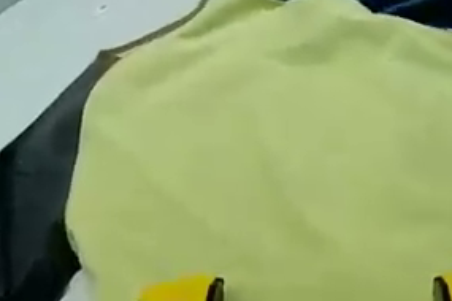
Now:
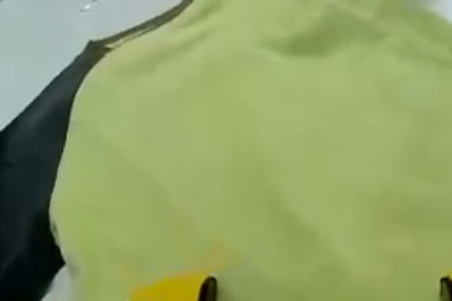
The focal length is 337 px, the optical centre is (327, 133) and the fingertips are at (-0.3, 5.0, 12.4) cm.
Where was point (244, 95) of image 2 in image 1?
[253, 104]
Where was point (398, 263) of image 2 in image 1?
[401, 263]
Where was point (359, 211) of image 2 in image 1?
[363, 213]
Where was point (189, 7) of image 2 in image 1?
[197, 16]
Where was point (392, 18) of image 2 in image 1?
[395, 25]
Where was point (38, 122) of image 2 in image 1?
[51, 131]
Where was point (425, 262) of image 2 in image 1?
[426, 261]
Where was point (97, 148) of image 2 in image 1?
[110, 155]
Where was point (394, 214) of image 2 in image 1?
[396, 216]
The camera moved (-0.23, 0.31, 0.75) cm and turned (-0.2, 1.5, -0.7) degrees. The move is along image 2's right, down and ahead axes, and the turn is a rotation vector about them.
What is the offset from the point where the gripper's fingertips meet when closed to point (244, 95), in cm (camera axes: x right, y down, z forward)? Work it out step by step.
In image 1: (253, 104)
Lens distortion: small
With the camera's turn undone = (253, 104) rotated by (0.2, -1.5, 0.7) degrees = (244, 102)
Shift in y = 102 - 95 = 7 px, too small to triangulate
Depth: about 20.4 cm
Right of the camera: about -5.2 cm
Down from the camera: about -2.3 cm
From the fingertips = (right, down, depth) - fingertips = (-5.2, -2.3, 20.4) - (-0.3, 5.0, 12.4) = (-4.9, -7.3, 8.0) cm
Between the fingers? no
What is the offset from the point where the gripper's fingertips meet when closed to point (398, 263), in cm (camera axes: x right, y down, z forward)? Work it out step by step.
In image 1: (401, 263)
Lens distortion: too large to triangulate
Depth: about 13.0 cm
Right of the camera: about 2.9 cm
Down from the camera: about 5.4 cm
From the fingertips = (right, down, depth) - fingertips = (2.9, 5.4, 13.0) - (-0.3, 5.0, 12.4) = (3.2, 0.4, 0.6) cm
Between the fingers? maybe
